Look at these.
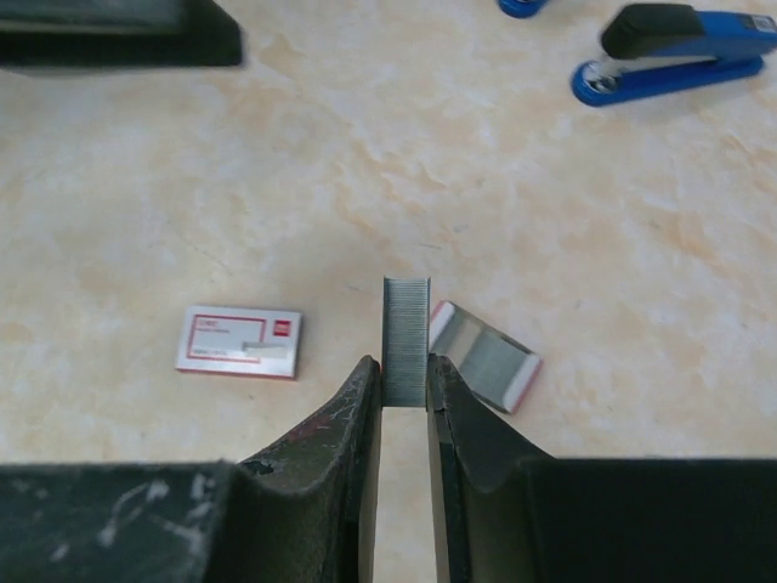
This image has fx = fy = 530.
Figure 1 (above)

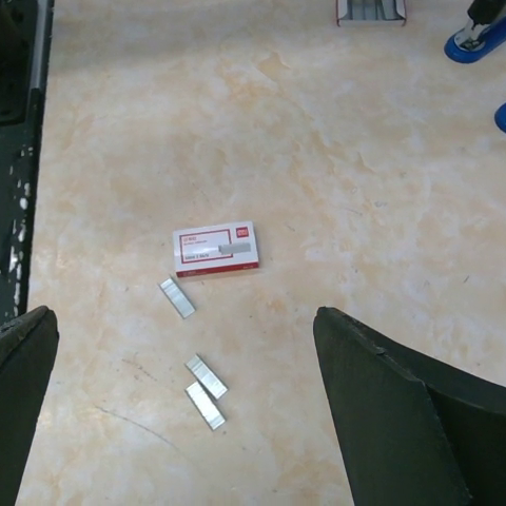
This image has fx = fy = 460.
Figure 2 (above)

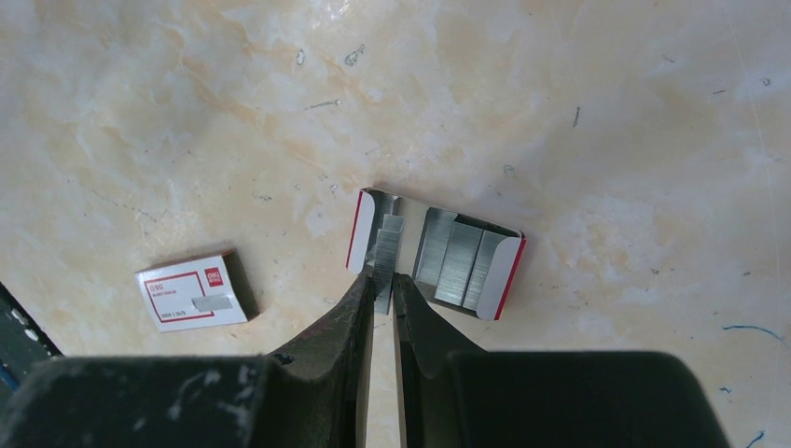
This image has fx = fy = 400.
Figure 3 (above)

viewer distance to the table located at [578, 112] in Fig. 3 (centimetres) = 14.7
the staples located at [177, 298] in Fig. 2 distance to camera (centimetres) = 37.5
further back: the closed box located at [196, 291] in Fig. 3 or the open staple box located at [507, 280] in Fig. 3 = closed box
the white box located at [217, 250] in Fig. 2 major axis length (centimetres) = 6.9
